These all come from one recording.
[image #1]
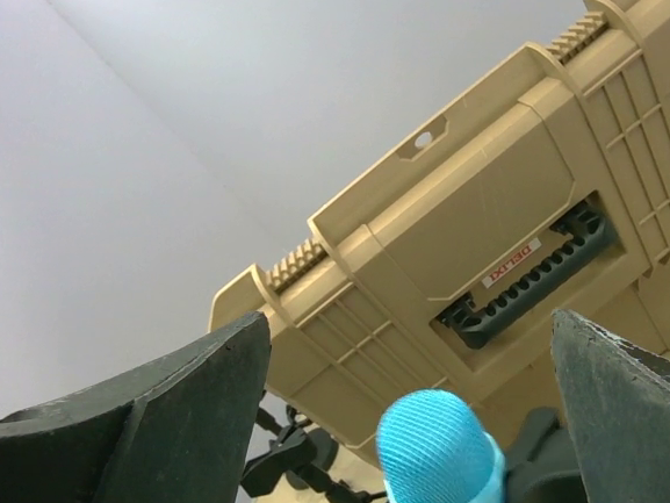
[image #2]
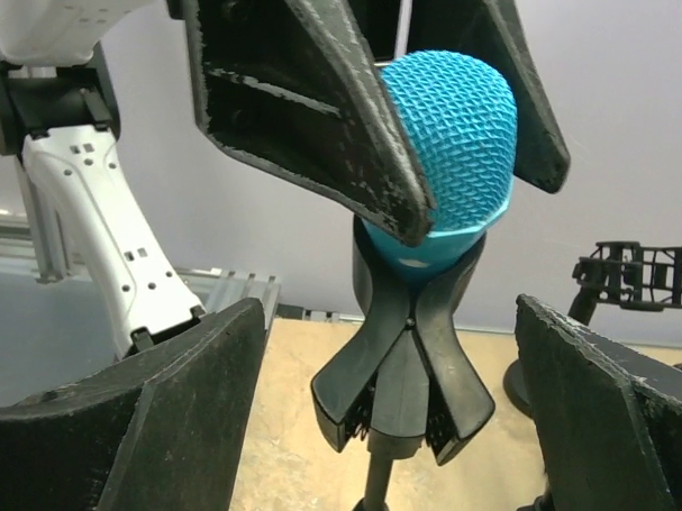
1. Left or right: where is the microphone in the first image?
right
